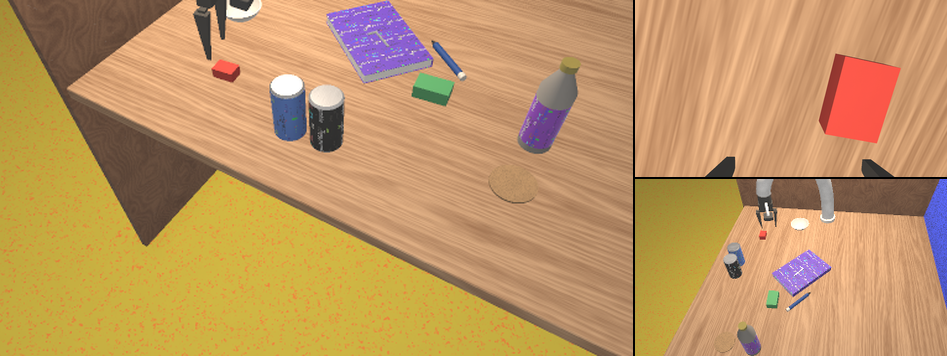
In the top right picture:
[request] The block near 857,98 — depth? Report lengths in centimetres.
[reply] 13.6
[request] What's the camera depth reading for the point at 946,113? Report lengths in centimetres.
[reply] 16.7
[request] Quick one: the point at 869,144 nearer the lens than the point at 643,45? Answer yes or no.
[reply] no
